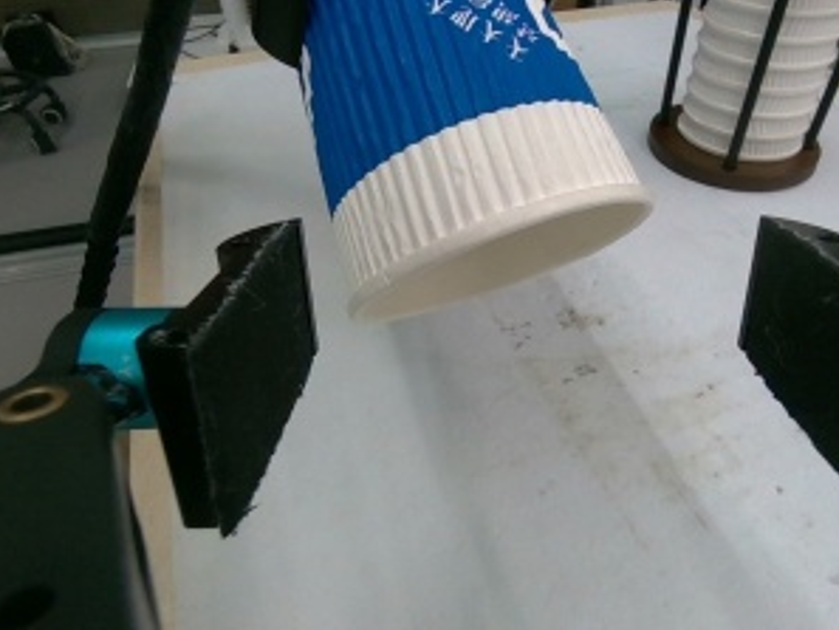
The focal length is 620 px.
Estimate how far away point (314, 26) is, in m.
0.13
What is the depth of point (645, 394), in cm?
24.8
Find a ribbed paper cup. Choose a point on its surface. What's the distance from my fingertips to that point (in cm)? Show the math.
Where the fingertips would meet: at (529, 326), depth ≈ 11.2 cm
Ribbed paper cup: at (481, 185), depth ≈ 10.9 cm
Forward = object depth - fingertip depth = 10.9 - 11.2 = -0.3 cm
Right of the fingertips ≈ -0.9 cm
Down from the fingertips ≈ -2.5 cm
Distance = sqrt(forward^2 + right^2 + down^2) = sqrt((-0.3)^2 + (-0.9)^2 + (-2.5)^2) = 2.7 cm
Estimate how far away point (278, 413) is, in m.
0.09
